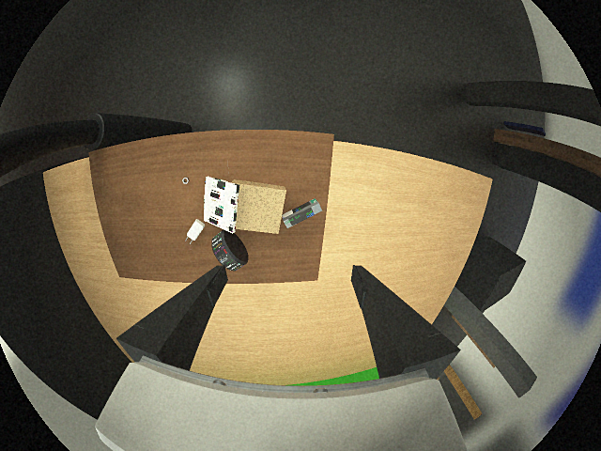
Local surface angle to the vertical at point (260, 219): 90 degrees
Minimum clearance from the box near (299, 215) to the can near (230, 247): 10.5 cm
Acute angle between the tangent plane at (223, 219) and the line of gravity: 57 degrees
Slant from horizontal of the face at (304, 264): 0 degrees
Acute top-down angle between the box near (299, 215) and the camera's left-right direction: 25 degrees
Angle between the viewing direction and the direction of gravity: 26 degrees
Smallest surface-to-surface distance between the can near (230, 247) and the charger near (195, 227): 3.3 cm
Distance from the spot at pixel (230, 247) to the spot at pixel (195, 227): 10.2 cm
